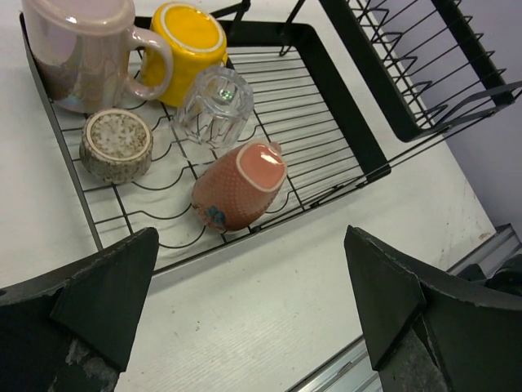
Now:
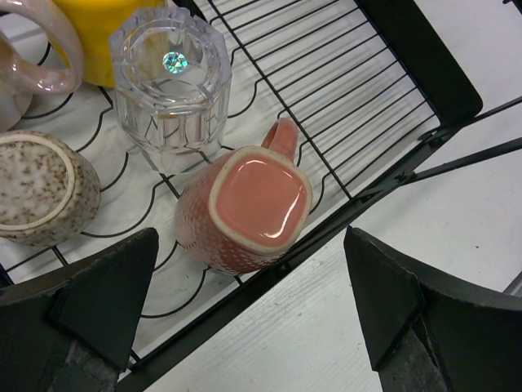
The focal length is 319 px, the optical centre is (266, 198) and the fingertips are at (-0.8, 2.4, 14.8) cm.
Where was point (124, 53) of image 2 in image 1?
[203, 82]
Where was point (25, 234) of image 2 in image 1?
[115, 164]
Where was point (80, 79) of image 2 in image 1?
[159, 94]
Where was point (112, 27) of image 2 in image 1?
[192, 70]
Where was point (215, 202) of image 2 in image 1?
[239, 160]
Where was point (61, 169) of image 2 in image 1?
[142, 135]
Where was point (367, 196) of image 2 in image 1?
[314, 203]
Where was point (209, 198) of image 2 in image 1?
[236, 158]
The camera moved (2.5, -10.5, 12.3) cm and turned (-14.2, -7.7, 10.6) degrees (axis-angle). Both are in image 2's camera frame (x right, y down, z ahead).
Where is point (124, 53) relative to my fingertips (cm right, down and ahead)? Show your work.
In image 1: (203, 82)
Lens distortion: small
Without the rotation = (203, 82) rotated by (14.2, 7.7, -10.6) degrees = (211, -2)
Parallax in x = 211 − 124 = 87 px
Pixels from centre = 211 − 266 = -55 px
Depth = (focal length × move right − pixels from centre × move ahead) ÷ parallax = (319 × 2.5 − (-55) × 12.3) ÷ 87 = (797.5 − (-676.5)) ÷ 87 = 1474 ÷ 87 = 16.9 cm
Right of the camera = (x − centre x) × depth ÷ focal length = (124 − 266) × 16.9 ÷ 319 = -7.5 cm
Down from the camera = (y − centre y) × depth ÷ focal length = (53 − 198) × 16.9 ÷ 319 = -7.7 cm
Offset = (right, down, depth) − fingertips = (-7.5, -7.7, 16.9) − (-0.8, 2.4, 14.8) = (-6.7, -10.1, 2.1) cm
If I closed now, would that point be between the fingertips? no
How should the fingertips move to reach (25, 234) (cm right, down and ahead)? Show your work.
In image 1: (115, 164)
Lens distortion: small
Without the rotation = (115, 164) rotated by (14.2, 7.7, -10.6) degrees = (148, 110)
Parallax in y = 110 − 234 = -124 px
Pixels from centre = 110 − 198 = -88 px
Depth = (focal length × move down − pixels from centre × move ahead) ÷ parallax = (319 × (-10.5) − (-88) × 12.3) ÷ (-124) = (-3349.5 − (-1082.4)) ÷ (-124) = -2267.1 ÷ (-124) = 18.3 cm
Right of the camera ≈ -14.0 cm
Down from the camera ≈ 2.1 cm
Offset = (right, down, depth) − fingertips = (-14.0, 2.1, 18.3) − (-0.8, 2.4, 14.8) = (-13.2, -0.3, 3.5) cm
If I closed now, would that point be between the fingertips? no
